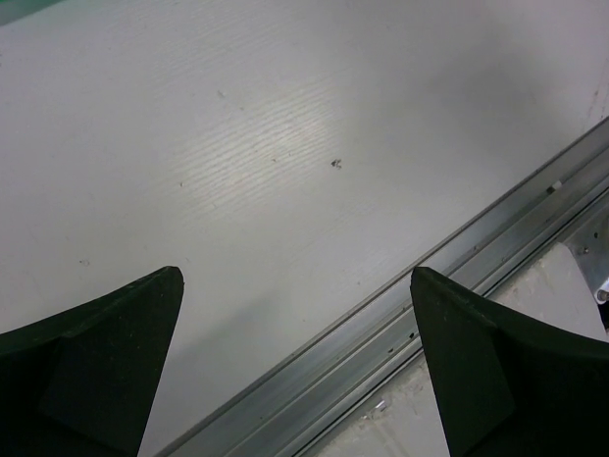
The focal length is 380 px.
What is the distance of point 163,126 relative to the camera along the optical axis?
0.286 metres

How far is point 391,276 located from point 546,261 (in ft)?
0.607

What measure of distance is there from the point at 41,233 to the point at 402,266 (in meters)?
0.284

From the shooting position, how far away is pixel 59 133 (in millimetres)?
264

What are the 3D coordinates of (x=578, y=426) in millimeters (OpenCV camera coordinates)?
(45, 32, 61)

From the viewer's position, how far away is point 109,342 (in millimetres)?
97

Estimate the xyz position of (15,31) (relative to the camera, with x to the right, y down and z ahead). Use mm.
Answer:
(-193, -131, 258)

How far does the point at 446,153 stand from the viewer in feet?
1.207

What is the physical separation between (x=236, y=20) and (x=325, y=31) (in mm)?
76

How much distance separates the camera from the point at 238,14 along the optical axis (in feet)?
1.007

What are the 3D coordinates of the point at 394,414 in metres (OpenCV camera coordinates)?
(0.080, 0.166, 0.336)

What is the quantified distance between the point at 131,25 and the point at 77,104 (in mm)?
71

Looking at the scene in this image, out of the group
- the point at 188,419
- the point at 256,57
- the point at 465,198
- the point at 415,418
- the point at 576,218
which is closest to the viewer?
the point at 188,419

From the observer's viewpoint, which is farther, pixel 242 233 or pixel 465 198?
pixel 465 198

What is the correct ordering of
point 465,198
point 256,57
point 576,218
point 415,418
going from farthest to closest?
point 576,218, point 465,198, point 415,418, point 256,57

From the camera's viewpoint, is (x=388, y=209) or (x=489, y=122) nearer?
(x=388, y=209)

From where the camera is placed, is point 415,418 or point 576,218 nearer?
point 415,418

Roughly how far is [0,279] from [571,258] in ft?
1.676

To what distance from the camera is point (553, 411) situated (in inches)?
2.49

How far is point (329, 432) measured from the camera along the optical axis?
0.324m

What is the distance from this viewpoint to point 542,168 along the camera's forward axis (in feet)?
1.342

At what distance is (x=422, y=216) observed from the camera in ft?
1.172

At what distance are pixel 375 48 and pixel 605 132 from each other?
1.018 feet
